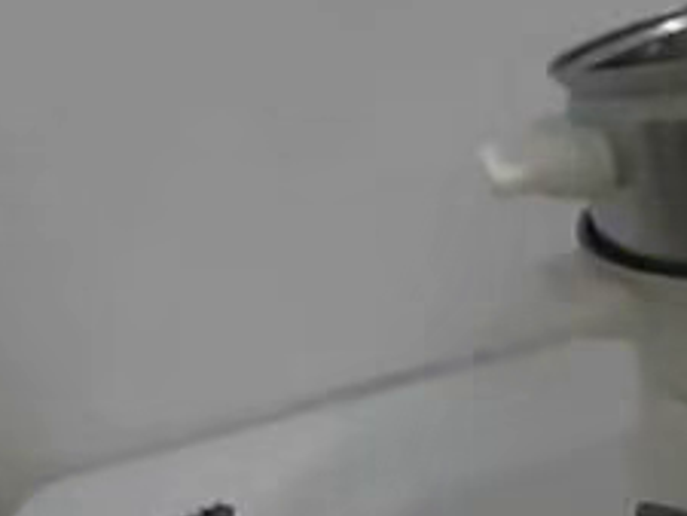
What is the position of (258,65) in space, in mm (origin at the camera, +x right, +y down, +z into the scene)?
(-58, -131, 694)

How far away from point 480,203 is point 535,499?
251 mm

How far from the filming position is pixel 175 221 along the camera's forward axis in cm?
72.3

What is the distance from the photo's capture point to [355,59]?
2.263 ft

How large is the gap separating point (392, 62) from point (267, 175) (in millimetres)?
117

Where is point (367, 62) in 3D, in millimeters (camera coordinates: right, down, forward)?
(17, -133, 689)

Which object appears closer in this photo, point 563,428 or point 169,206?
point 563,428

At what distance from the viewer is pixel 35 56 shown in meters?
0.700

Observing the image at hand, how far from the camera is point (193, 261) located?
73.0 cm

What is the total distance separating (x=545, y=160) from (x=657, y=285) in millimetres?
63

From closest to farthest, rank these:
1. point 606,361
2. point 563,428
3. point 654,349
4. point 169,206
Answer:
1. point 654,349
2. point 563,428
3. point 606,361
4. point 169,206

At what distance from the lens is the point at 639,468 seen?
0.518 metres

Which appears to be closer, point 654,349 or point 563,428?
point 654,349

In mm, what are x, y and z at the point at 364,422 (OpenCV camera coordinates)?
(15, 113, 685)

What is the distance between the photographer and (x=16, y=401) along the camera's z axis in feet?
2.503

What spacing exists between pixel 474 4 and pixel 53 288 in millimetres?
362

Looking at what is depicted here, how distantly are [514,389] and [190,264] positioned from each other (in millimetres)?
248

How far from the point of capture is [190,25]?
69.0cm

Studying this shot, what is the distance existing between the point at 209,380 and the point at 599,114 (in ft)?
1.487

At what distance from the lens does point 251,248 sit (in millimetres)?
726

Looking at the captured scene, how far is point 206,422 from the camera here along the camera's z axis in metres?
0.759

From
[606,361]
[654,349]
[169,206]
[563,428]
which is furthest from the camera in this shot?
[169,206]

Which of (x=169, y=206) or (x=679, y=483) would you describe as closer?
(x=679, y=483)
